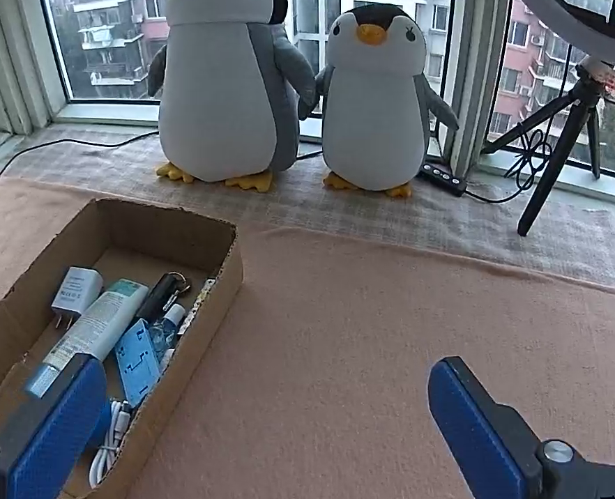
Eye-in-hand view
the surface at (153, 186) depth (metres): 0.52
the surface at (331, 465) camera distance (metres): 0.28
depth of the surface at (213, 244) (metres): 0.38
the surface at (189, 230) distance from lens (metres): 0.39
